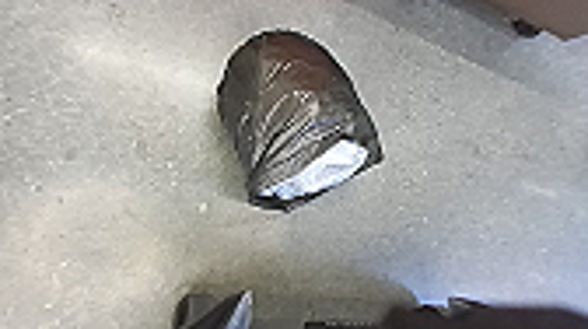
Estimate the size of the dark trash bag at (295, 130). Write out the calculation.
Actual size: about 33.7 cm
Endpoints: (250, 40), (325, 190)
Size in the image = sqrt((325 - 250)^2 + (190 - 40)^2) = 168 px
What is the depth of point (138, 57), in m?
0.662
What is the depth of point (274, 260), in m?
0.727
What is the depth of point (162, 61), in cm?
67.7
